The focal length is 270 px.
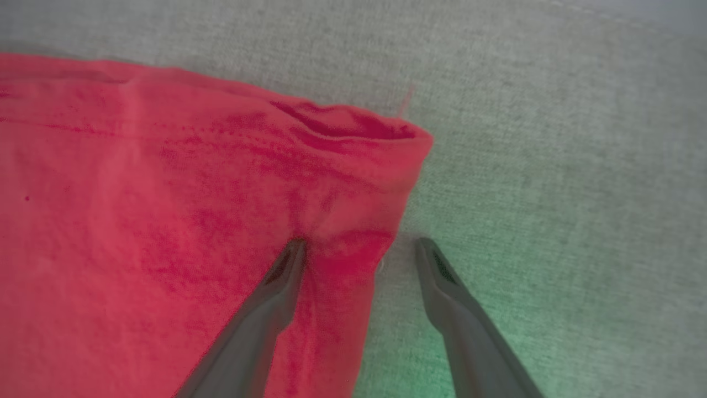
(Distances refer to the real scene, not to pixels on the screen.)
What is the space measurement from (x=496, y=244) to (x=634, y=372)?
7.3cm

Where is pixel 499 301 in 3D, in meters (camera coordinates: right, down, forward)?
(0.056, 0.040, 0.104)

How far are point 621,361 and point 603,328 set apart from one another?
0.015 metres

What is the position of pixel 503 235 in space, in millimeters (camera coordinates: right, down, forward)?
(57, 14, 104)

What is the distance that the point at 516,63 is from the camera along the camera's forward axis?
104mm

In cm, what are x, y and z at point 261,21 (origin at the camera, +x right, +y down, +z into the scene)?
(-3.7, -7.1, 10.9)

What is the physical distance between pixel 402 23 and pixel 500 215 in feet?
0.277

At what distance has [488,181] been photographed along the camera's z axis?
0.104m

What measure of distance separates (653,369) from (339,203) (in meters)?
0.136

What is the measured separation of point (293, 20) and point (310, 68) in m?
0.021

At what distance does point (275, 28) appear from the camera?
109 millimetres

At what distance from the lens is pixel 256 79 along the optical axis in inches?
4.27

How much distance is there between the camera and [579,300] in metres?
0.101

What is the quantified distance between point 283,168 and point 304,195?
1.3 cm

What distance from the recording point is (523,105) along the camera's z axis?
104mm

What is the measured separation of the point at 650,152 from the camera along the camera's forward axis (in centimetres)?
9.9

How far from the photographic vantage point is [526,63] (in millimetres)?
103

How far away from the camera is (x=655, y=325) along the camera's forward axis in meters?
0.098
